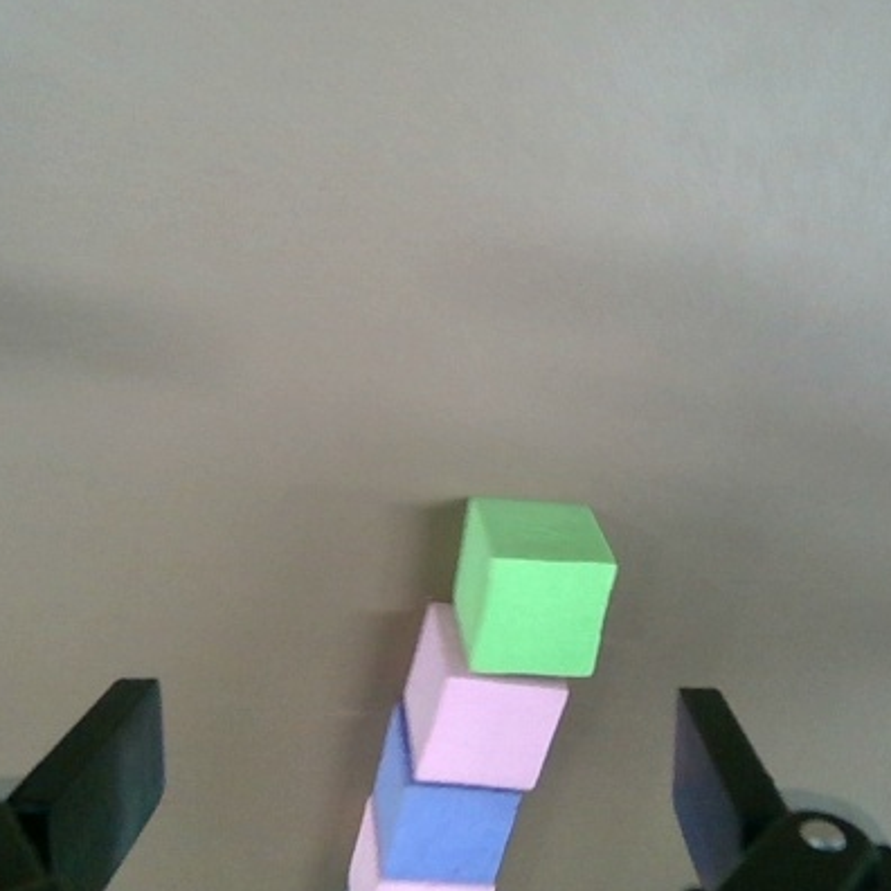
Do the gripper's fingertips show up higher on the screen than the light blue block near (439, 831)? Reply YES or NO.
YES.
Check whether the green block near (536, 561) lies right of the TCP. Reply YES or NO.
YES.
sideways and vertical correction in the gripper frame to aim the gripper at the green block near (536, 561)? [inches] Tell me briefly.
Shift 1.4 inches right and 0.9 inches down.
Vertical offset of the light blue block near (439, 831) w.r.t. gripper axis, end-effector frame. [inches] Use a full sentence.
In the wrist view, the vertical jog that puts the tool tip in line with the light blue block near (439, 831) is 6.5 inches down.
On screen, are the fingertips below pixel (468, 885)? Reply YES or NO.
NO.
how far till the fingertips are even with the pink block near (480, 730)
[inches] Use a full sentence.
The axial distance from the jaws to the pink block near (480, 730) is 8.7 inches.
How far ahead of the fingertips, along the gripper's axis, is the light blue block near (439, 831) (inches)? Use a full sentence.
For the fingertips to be even with the light blue block near (439, 831), the arm must advance 9.3 inches.
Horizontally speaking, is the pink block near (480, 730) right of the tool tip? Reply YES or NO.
YES.
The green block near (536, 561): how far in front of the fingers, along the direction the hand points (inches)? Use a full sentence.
The fingertips would come level with the green block near (536, 561) after a forward move of 8.1 inches.
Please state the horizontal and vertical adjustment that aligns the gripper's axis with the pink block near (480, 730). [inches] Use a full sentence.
It's 0.5 inches right and 4.2 inches down in the gripper's frame.
